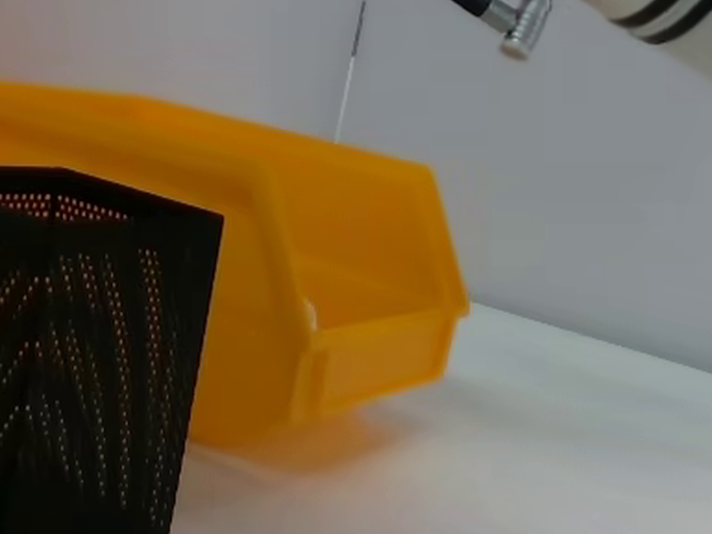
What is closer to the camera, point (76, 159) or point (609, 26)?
point (76, 159)

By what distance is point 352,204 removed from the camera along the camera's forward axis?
0.549 meters

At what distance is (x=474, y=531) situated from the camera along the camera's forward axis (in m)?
0.433

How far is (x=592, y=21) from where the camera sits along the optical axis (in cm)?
83.1

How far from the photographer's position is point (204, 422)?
0.452m

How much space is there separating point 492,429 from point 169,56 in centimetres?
32.4

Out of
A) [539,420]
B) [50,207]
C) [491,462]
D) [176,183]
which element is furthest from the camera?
[539,420]

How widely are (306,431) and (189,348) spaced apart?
6.68 inches

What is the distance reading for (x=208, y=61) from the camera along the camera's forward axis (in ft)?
2.473

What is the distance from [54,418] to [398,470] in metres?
0.208

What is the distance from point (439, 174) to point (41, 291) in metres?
0.627

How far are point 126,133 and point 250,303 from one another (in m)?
0.089

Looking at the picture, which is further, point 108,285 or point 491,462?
point 491,462

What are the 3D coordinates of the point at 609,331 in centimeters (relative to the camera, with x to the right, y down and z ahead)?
(18.9, 4.8, 84.2)

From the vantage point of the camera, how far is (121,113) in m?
0.602

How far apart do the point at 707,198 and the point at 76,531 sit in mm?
597

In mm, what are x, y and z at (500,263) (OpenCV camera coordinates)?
(112, -3, 876)

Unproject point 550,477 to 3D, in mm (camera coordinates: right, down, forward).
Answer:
(88, 95, 511)

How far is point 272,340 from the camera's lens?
42.3 cm

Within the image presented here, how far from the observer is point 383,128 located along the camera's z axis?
91.0 cm

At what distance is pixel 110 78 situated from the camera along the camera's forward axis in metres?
0.675

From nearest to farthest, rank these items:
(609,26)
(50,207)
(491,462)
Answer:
1. (50,207)
2. (491,462)
3. (609,26)

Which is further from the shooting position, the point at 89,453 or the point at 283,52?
the point at 283,52
